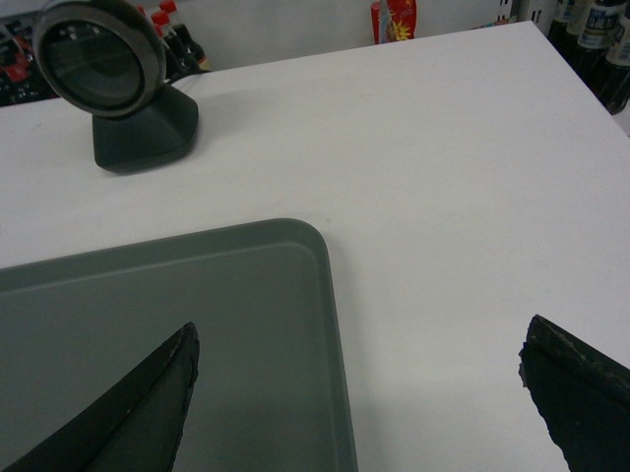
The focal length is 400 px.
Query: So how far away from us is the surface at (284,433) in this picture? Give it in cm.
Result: 19 centimeters
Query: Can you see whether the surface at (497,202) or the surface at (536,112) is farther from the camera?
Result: the surface at (536,112)
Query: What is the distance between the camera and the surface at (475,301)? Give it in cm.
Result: 23 centimeters
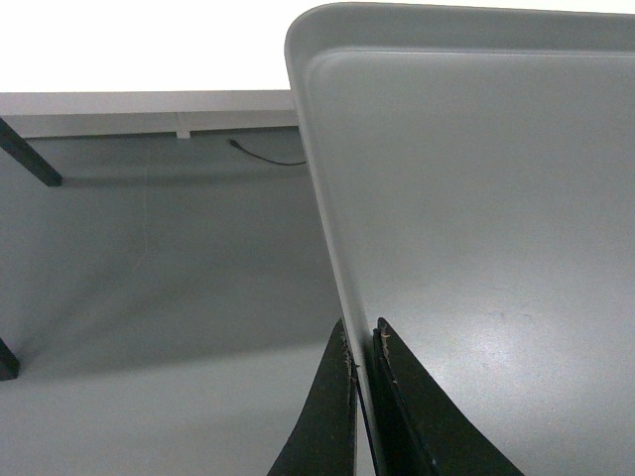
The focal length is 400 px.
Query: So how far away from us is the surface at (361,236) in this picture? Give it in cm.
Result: 12 centimeters
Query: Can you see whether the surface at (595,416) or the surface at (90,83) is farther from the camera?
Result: the surface at (90,83)
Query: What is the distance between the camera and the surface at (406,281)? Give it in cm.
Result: 11 centimeters
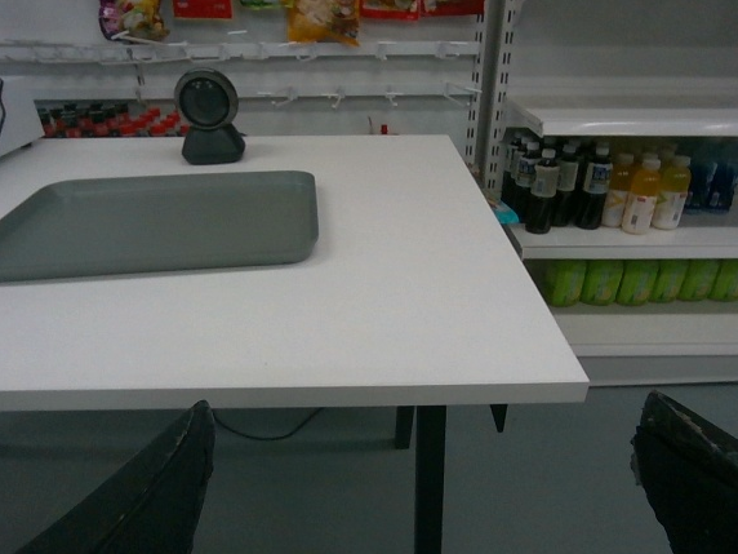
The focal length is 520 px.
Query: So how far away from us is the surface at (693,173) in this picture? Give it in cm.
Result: 144 centimeters
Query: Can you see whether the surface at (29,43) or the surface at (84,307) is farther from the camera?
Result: the surface at (29,43)
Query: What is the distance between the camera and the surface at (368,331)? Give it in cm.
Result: 43 centimeters
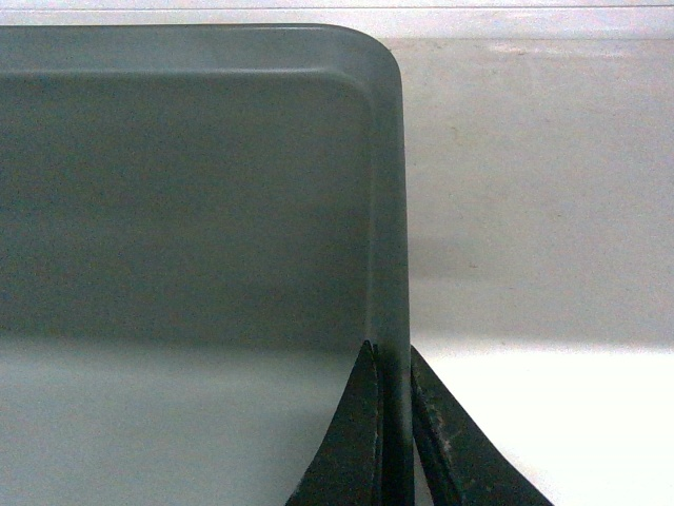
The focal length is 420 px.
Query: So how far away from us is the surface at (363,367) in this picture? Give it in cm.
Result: 9 centimeters
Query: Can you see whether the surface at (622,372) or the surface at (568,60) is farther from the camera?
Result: the surface at (568,60)
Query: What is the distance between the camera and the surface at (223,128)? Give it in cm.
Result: 16 centimeters
